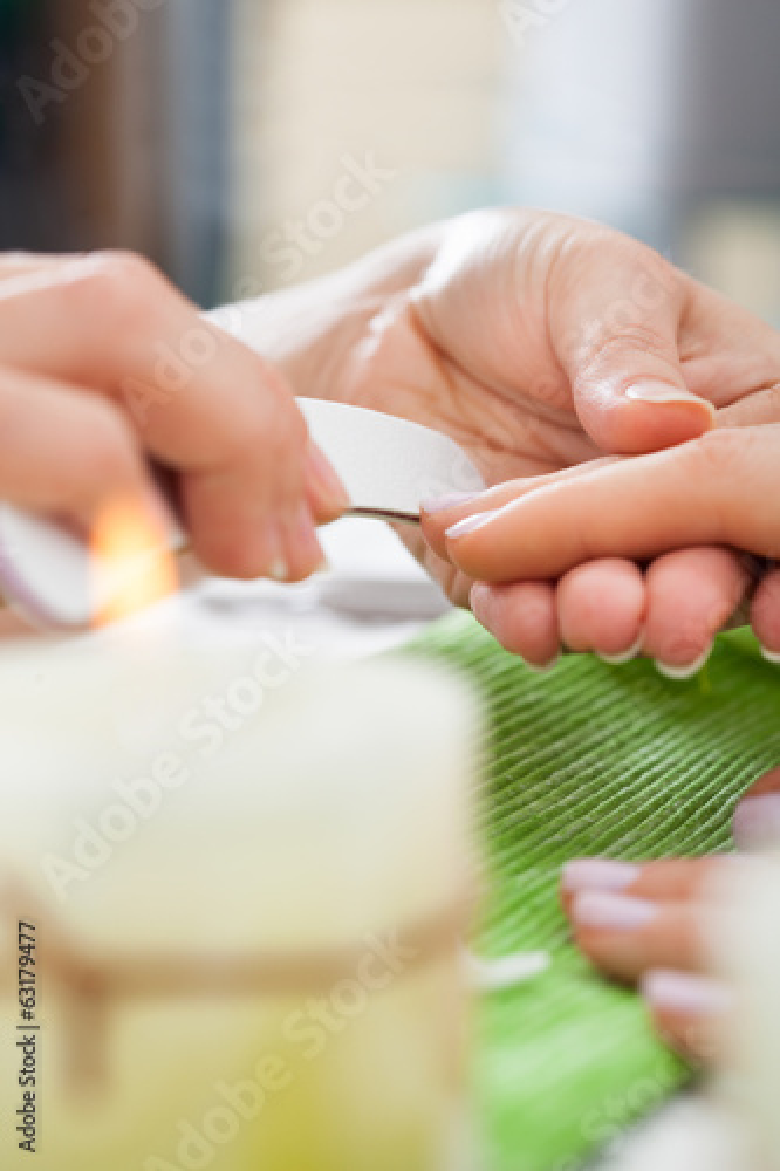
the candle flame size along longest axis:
17 millimeters
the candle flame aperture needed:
12 millimeters
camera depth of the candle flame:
303 millimeters
